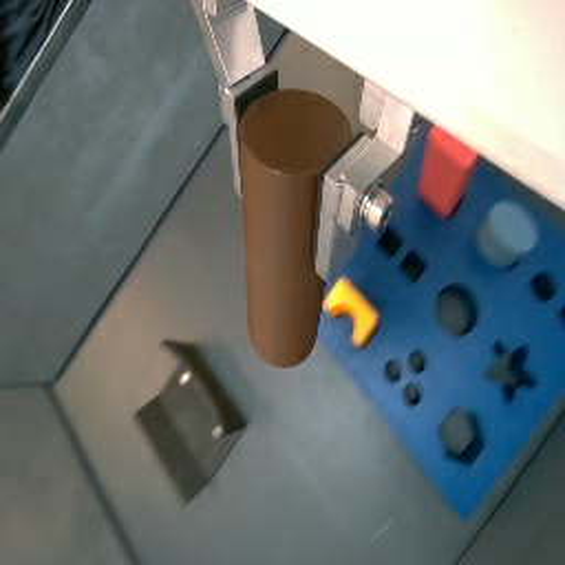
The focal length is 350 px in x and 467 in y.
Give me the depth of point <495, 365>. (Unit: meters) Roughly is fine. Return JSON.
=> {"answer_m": 0.35}
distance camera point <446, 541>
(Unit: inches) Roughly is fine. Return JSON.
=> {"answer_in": 15}
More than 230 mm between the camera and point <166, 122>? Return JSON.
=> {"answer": true}
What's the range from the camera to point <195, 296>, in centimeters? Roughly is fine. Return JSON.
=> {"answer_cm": 51}
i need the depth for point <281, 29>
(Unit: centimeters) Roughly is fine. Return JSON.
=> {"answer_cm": 52}
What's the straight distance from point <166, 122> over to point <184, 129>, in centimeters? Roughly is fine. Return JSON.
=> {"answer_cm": 3}
